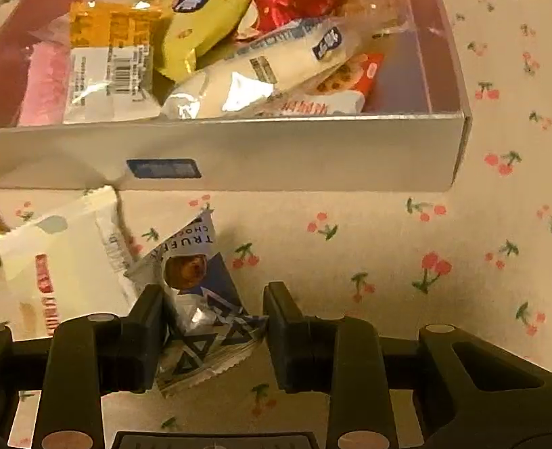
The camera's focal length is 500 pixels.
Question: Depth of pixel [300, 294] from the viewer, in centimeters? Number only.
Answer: 19.7

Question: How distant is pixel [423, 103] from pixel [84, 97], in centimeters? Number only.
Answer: 16.8

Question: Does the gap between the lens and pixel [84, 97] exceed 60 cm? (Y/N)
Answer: N

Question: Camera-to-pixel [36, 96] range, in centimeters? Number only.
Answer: 24.1

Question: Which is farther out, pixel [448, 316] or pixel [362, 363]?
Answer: pixel [448, 316]

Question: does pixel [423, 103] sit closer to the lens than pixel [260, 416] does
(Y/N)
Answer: N

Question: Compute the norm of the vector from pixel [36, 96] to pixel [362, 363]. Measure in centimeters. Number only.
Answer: 23.1

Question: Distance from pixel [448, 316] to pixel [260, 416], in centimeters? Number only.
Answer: 7.9

